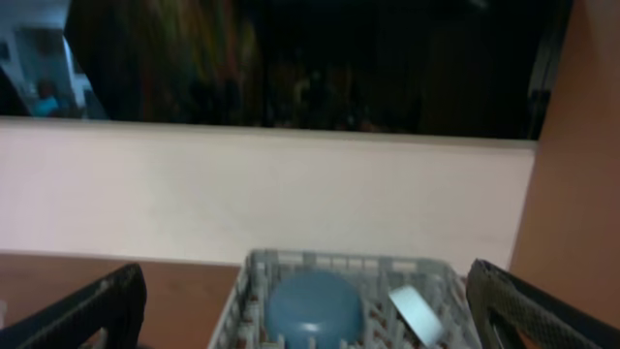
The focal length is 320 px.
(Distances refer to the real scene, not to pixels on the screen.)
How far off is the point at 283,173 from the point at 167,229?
366 millimetres

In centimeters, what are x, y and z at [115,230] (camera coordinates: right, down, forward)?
(-53.5, 16.0, 87.3)

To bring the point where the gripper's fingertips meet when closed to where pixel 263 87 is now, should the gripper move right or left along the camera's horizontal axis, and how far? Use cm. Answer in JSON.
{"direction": "left", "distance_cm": 10.4}

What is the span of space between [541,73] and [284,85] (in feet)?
1.97

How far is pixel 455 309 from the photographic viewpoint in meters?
0.67

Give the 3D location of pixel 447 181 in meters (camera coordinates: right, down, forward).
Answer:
(0.356, 0.022, 0.798)

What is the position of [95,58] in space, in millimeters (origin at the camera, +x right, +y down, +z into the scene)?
(-510, -275, 750)

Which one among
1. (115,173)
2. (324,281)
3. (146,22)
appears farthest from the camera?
(115,173)

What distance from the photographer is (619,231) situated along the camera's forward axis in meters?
0.55

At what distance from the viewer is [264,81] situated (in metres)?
0.76

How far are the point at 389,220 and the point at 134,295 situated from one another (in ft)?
2.62

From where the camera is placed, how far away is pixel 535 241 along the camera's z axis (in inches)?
29.80

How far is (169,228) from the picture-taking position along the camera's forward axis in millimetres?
864

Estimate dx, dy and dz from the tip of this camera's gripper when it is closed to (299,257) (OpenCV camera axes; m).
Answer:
(-0.018, 0.174, 0.686)

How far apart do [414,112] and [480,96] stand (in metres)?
0.16

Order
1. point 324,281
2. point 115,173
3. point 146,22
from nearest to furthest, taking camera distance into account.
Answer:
point 324,281 < point 146,22 < point 115,173

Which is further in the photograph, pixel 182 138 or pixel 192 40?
pixel 182 138

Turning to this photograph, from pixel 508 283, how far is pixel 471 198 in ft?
2.69

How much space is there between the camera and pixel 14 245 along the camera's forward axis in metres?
0.90

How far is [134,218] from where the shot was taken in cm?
85.9

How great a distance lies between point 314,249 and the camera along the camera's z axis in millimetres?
865

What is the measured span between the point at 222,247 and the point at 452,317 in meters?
0.59

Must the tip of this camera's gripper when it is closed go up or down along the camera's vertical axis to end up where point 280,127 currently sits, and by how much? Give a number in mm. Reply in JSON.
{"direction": "up", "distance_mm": 149}

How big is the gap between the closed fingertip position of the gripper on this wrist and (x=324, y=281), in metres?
0.59

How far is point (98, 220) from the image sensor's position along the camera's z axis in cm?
86.6

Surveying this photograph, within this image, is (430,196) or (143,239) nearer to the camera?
(430,196)
